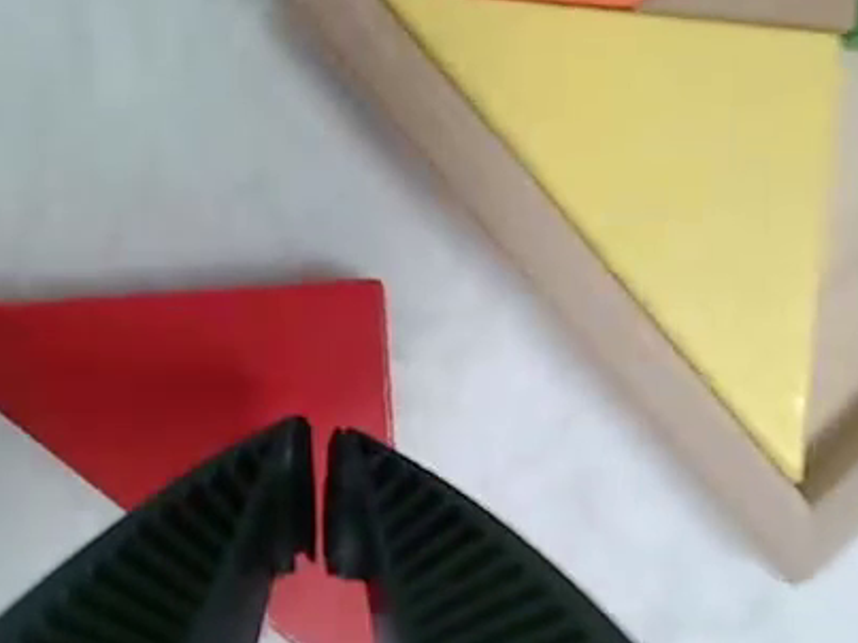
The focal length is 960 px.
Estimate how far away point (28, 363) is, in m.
0.14
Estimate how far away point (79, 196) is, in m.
0.14
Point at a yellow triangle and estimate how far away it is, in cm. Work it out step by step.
Location: (680, 135)
Edges: (588, 239), (828, 35)
Size in the image = sqrt((828 - 588)^2 + (239 - 35)^2) = 315 px
Physical size ≈ 4.9 cm
Distance from the camera = focal length * physical size / size in the image = 960 * 4.9 / 315 = 14.9 cm
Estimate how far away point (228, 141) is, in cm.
14.3
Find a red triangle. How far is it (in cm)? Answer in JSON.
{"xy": [130, 386], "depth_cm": 14.1}
